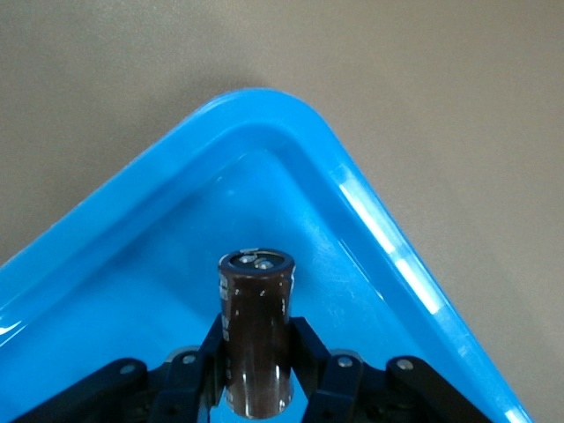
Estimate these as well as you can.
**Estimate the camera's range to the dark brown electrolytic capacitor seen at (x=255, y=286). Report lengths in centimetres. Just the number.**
11.9

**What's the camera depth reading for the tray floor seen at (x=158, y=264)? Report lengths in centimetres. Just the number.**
16.7

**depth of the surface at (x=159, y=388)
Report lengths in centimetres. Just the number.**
10.8

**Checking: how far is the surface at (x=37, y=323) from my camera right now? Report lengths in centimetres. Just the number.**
16.8

